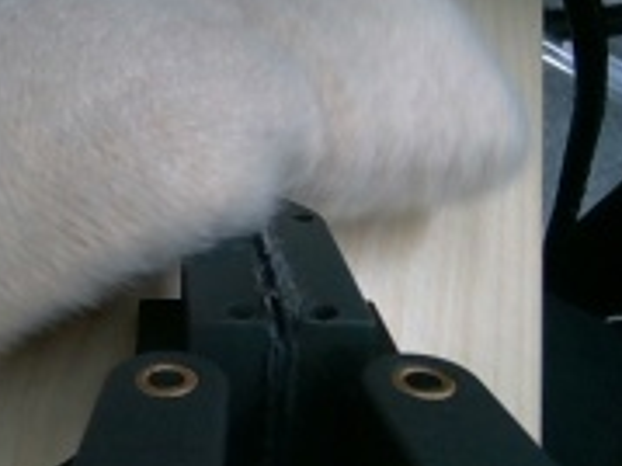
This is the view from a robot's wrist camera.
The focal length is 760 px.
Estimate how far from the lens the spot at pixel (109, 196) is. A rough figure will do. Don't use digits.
ten centimetres
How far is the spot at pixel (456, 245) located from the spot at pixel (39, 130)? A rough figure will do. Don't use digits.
nine centimetres
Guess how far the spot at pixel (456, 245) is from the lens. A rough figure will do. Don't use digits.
fifteen centimetres
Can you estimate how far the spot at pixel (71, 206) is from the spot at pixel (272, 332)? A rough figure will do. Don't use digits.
three centimetres
